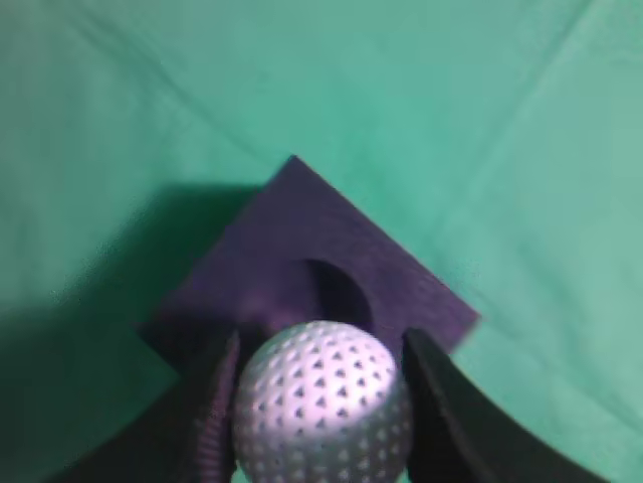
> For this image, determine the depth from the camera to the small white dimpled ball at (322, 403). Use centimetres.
Approx. 9.5 centimetres
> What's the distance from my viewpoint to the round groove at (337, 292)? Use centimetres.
Approx. 16.0 centimetres
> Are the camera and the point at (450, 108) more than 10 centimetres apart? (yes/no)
Yes
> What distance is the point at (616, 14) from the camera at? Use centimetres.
Approx. 25.0 centimetres
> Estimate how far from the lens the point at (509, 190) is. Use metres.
Approx. 0.245 metres
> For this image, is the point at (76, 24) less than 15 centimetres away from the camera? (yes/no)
No
